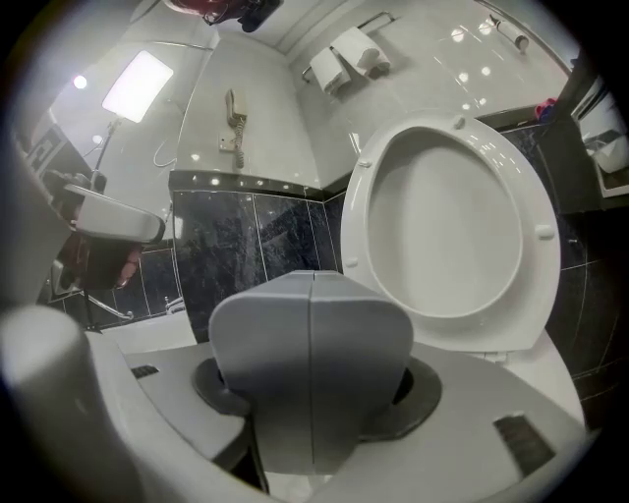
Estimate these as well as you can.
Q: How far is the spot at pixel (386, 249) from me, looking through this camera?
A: Roughly 10 inches from the viewpoint.
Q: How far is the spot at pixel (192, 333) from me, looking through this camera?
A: Roughly 11 inches from the viewpoint.
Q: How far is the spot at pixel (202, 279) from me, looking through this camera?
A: Roughly 12 inches from the viewpoint.
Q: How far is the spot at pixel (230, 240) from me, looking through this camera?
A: Roughly 15 inches from the viewpoint.
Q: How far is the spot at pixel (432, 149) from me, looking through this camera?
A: Roughly 8 inches from the viewpoint.
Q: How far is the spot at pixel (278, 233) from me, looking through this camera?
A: Roughly 19 inches from the viewpoint.
